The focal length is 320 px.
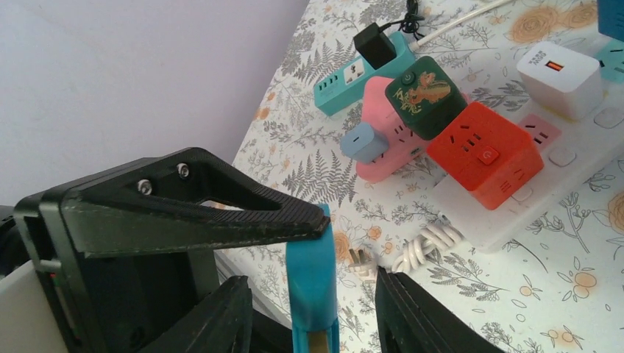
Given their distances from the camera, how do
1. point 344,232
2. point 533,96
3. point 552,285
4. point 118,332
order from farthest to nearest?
point 344,232 → point 533,96 → point 552,285 → point 118,332

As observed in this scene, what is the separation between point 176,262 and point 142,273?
0.021 m

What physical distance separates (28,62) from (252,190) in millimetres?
569

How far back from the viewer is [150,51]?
1.885 feet

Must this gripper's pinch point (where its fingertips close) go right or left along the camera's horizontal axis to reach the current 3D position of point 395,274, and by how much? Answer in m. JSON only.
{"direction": "right", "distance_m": 0.022}

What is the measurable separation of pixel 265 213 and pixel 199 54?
2.036 ft

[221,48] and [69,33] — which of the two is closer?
[69,33]

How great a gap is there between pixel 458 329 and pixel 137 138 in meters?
0.658

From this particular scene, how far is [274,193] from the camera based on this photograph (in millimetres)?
126

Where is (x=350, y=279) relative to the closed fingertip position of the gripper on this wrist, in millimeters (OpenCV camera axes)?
(44, 89, 294)

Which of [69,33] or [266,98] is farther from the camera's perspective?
[266,98]

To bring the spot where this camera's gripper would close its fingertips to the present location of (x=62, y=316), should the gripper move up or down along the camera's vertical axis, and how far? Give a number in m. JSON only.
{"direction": "down", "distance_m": 0.018}

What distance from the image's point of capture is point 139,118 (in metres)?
0.591

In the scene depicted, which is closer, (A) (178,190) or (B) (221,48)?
(A) (178,190)

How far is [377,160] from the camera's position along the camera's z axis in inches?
15.06

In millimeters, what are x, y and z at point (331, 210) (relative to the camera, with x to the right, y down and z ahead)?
(26, 44, 447)

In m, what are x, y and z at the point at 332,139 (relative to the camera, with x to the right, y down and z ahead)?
(0.030, -0.062, 0.495)

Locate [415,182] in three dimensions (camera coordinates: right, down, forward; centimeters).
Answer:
(12.1, 0.4, 37.4)

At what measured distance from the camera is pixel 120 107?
0.568 meters

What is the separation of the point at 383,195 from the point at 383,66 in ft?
0.580

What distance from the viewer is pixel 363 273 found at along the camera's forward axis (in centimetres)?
35.4

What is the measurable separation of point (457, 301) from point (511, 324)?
47mm

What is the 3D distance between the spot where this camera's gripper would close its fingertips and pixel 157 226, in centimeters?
5.5

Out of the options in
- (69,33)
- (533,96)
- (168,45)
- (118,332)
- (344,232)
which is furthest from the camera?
(168,45)

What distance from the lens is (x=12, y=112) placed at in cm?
48.1

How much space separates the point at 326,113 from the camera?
51.0 cm

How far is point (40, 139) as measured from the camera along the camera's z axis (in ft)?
1.670
